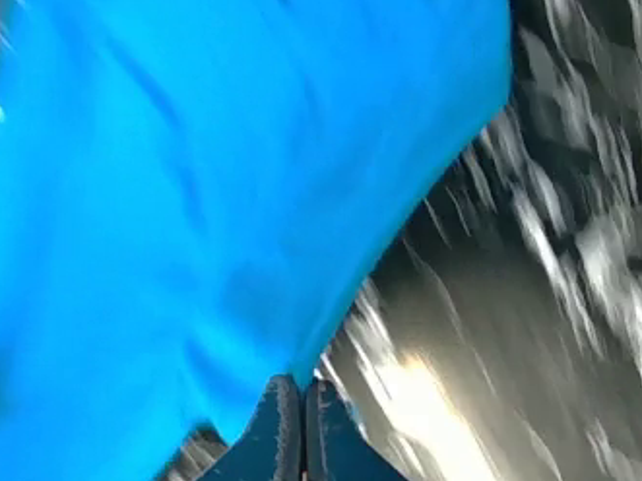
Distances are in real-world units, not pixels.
Going straight from the spot at (x=90, y=377) to the spot at (x=270, y=212) covers 7.6 inches.
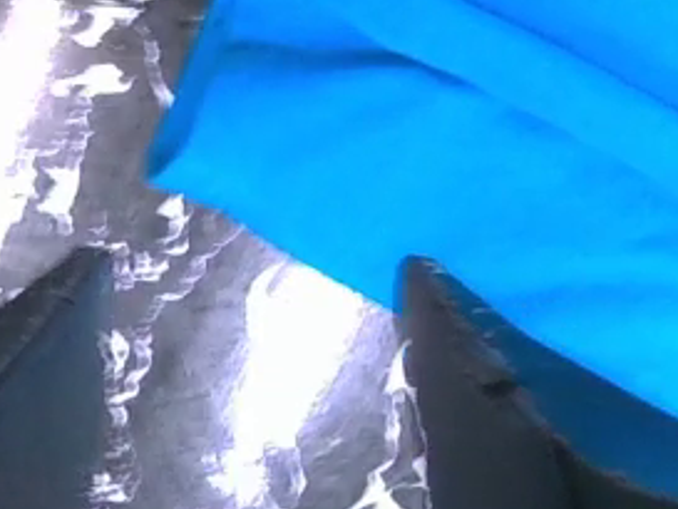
Going straight from the spot at (x=157, y=351) to the spot at (x=532, y=194) covers 5.3 inches.
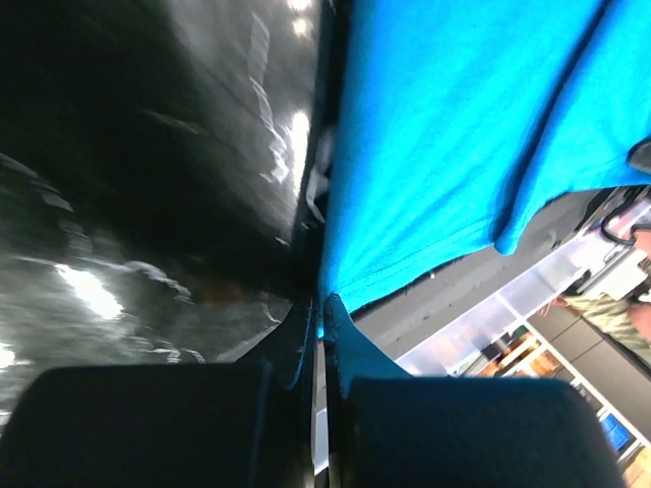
Going straight from the spot at (x=315, y=52) to the spot at (x=116, y=385) covers 2.6 inches.
